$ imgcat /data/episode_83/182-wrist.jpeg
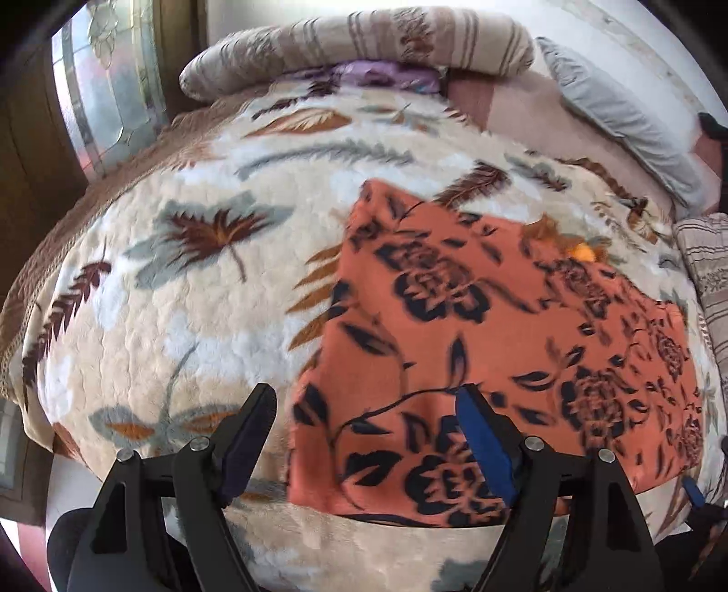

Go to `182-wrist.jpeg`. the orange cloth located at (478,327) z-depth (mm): 162
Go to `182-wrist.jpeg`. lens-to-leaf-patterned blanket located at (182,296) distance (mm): 175
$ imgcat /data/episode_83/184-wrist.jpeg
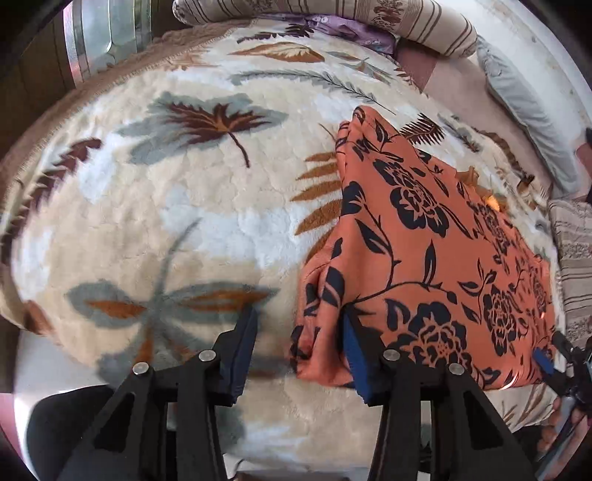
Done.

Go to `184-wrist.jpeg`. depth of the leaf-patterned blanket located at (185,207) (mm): 136
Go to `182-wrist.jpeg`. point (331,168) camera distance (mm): 287
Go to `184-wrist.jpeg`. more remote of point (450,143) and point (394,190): point (450,143)
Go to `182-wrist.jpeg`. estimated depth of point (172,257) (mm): 191
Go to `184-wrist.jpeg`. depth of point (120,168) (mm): 133
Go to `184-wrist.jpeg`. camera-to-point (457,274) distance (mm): 149
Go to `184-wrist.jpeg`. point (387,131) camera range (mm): 191
